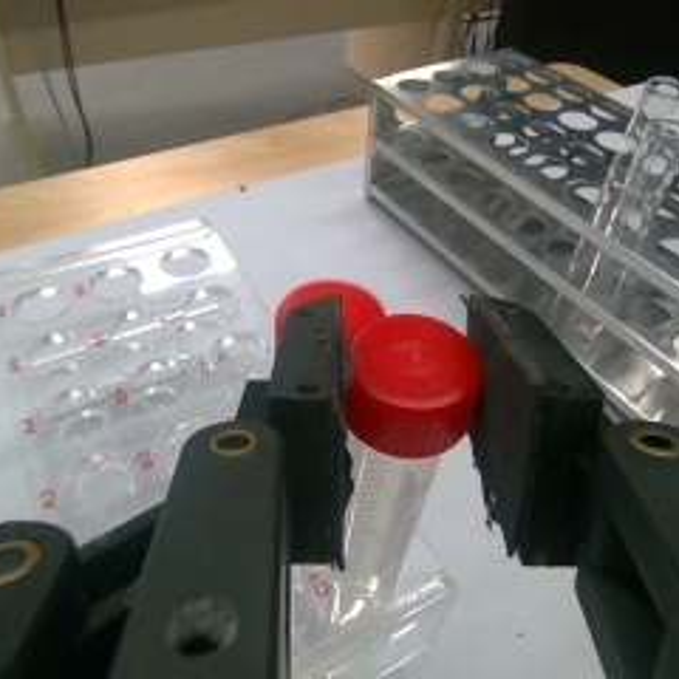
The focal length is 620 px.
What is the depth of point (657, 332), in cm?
23.2
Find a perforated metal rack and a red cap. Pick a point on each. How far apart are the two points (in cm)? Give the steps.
Perforated metal rack: at (493, 134), depth ≈ 28.4 cm
Red cap: at (414, 360), depth ≈ 9.4 cm
Offset in the image plane ≈ 11.5 cm
Depth offset = 28.4 - 9.4 = 19.0 cm
Straight-line distance = √(offset in the image plane² + depth offset²) = √(11.5² + 19.0²) = 22.2 cm
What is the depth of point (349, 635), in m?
0.12
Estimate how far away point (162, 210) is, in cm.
35.4
